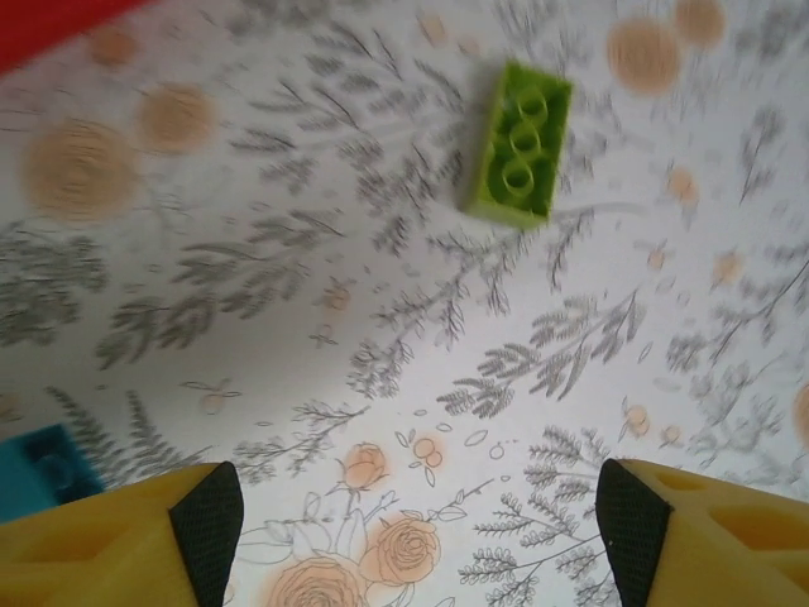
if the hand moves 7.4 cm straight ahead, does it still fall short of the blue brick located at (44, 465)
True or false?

False.

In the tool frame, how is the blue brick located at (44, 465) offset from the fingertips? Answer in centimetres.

12.4 cm to the left, then 4.8 cm down, then 5.3 cm forward.

